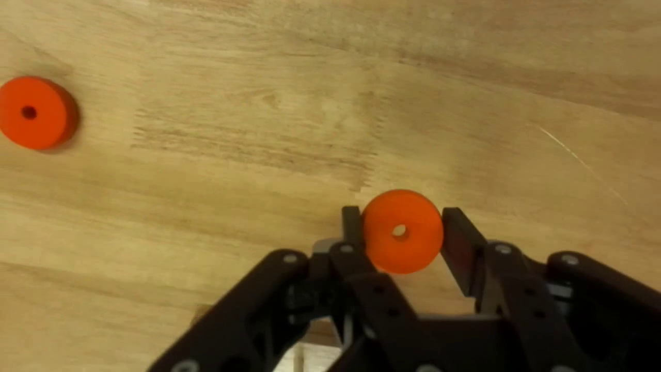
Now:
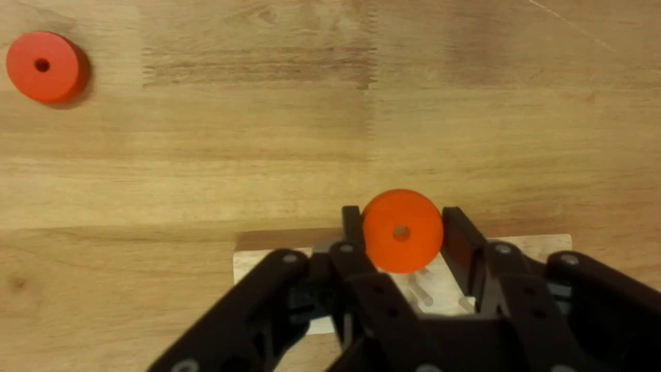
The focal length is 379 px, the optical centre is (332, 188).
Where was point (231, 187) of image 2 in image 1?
[200, 260]
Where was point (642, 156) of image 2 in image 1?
hidden
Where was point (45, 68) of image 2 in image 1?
[32, 116]
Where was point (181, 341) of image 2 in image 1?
on the gripper
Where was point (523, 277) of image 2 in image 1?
on the gripper
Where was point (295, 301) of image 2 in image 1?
on the gripper
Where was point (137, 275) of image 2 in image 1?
[92, 323]
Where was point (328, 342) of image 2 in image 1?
out of view
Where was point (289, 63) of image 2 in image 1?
[284, 152]
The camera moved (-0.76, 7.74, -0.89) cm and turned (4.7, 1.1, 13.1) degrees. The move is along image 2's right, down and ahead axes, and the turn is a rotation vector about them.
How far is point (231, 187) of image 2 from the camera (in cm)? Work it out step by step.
Match in image 1: (200, 260)
Lens distortion: small
Corrected for the turn = (200, 260) rotated by (-4.7, -1.1, -13.1) degrees = (213, 323)
Shift in y = 323 − 187 = 136 px
Pixels from centre = 323 − 188 = 135 px
Depth = (focal length × move down − pixels from centre × move ahead) ÷ shift = (379 × 7.74 − 135 × (-0.89)) ÷ 136 = (2933.46 − (-120.15)) ÷ 136 = 3053.61 ÷ 136 = 22.5 cm
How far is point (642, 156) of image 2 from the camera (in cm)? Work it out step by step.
Match in image 1: hidden, so can't triangulate
Depth ≈ 25.9 cm
